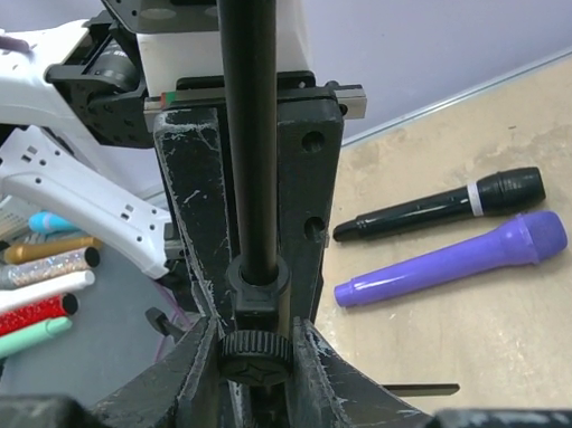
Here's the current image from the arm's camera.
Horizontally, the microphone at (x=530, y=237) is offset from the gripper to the right.
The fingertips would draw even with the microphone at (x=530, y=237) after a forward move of 9.0 inches.
